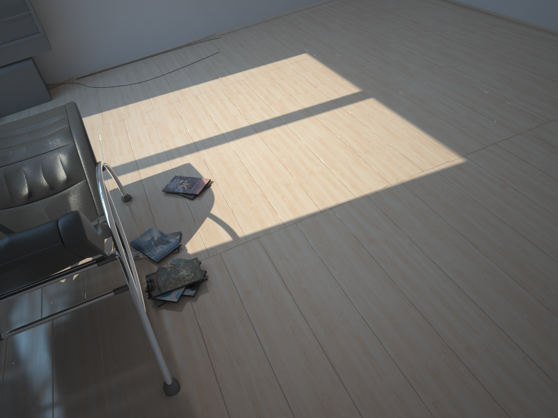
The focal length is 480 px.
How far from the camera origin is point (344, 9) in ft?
20.1

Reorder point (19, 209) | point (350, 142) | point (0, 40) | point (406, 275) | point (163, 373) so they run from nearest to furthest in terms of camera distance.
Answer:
point (163, 373) < point (406, 275) < point (19, 209) < point (350, 142) < point (0, 40)

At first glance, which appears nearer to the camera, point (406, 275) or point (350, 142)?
point (406, 275)

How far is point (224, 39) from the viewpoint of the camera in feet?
19.8

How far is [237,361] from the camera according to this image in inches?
89.9

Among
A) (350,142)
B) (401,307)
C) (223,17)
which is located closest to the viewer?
(401,307)

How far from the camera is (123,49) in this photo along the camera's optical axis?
19.2 ft

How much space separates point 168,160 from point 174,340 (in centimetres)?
184

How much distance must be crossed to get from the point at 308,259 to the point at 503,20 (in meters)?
3.79

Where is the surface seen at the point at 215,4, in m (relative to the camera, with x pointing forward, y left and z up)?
(5.98, 0.79, 2.53)

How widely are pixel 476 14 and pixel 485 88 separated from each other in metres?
1.76

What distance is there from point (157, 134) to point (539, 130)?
9.95 ft

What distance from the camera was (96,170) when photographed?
2607mm

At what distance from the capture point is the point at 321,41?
5393mm

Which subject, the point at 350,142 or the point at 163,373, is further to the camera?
the point at 350,142

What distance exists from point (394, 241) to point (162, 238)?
1.43 metres

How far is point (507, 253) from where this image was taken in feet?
8.23

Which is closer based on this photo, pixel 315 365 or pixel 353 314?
pixel 315 365

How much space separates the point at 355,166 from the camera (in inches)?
132

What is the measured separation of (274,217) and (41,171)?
142 centimetres

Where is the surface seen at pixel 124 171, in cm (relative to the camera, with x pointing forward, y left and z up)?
(389, 124, 30)

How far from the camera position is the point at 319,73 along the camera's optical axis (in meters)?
4.71

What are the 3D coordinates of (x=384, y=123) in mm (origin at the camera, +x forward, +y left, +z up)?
(3751, -818, 662)
